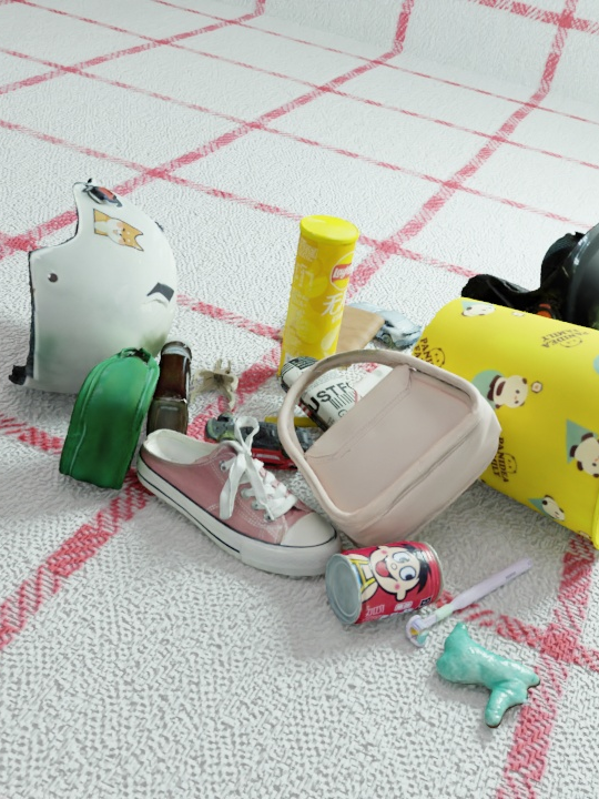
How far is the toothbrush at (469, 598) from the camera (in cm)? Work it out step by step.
Opposite edges: (410, 641), (524, 559)
Actual size across the view ≈ 13.7 cm
Apparent size = √((524 − 410)² + (641 − 559)²) = 140 px
Focal length ≈ 1020 px
Distance from the camera = focal length × actual size ÷ apparent size = 1020 × 13.7 ÷ 140 = 99.8 cm
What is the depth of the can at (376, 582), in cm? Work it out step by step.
Opposite edges: (326, 592), (440, 568)
Actual size across the view ≈ 10.9 cm
Apparent size = √((440 − 326)² + (592 − 568)²) = 116 px
Distance from the camera = focal length × actual size ÷ apparent size = 1020 × 10.9 ÷ 116 = 95.8 cm
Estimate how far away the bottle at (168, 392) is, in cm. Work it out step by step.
Opposite edges: (176, 340), (166, 429)
Actual size across the view ≈ 10.2 cm
Apparent size = √((176 − 166)² + (429 − 340)²) = 90 px
Distance from the camera = focal length × actual size ÷ apparent size = 1020 × 10.2 ÷ 90 = 115.6 cm
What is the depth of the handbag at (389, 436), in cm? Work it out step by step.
Opposite edges: (316, 504), (469, 382)
Actual size across the view ≈ 20.2 cm
Apparent size = √((469 − 316)² + (504 − 382)²) = 196 px
Distance from the camera = focal length × actual size ÷ apparent size = 1020 × 20.2 ÷ 196 = 105.1 cm
